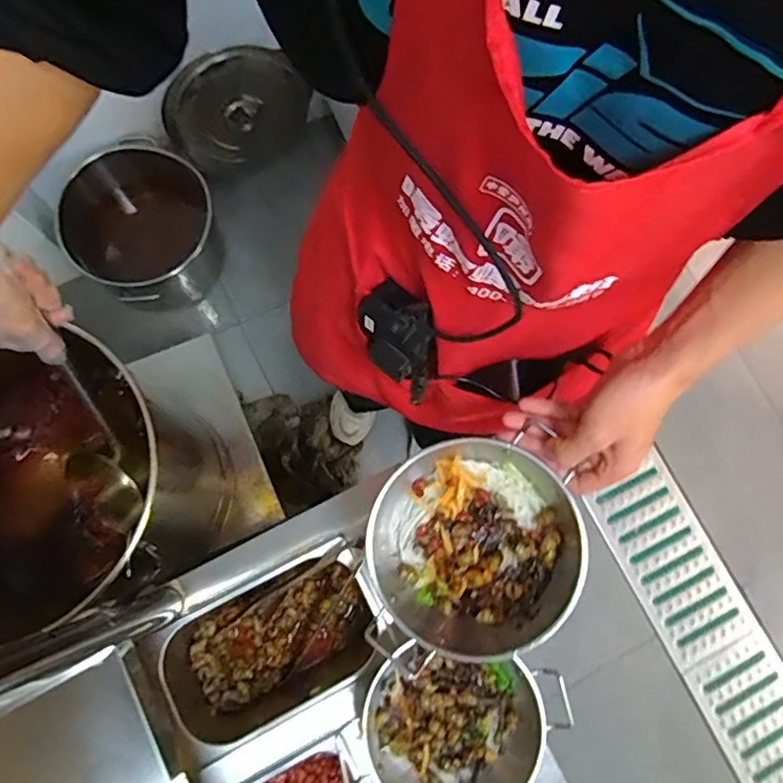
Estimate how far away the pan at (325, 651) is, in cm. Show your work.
Endpoints: (172, 717), (379, 607)
Physical span ≈ 27.9 cm
Span in pixels = √((379 - 172)² + (717 - 607)²) = 234 px
Focal length ≈ 580 px
Distance = focal length · physical span / span in pixels = 580 · 27.9 / 234 = 69.2 cm
